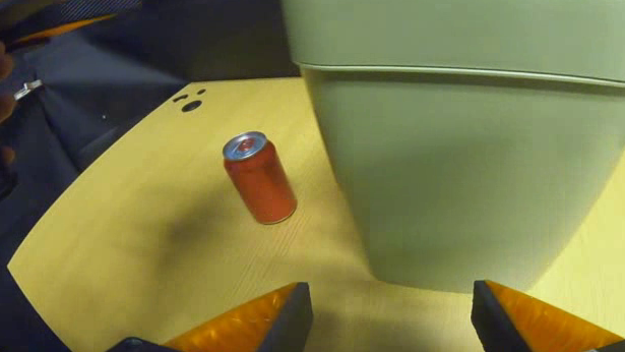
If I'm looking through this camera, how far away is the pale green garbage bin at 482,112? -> 12.9 cm
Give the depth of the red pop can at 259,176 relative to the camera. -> 35.9 cm
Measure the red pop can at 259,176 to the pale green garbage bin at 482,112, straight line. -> 26.8 cm
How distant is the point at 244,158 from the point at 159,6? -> 55.3 cm
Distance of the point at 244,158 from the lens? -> 34.6 cm
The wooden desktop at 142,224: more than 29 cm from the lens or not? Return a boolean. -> true
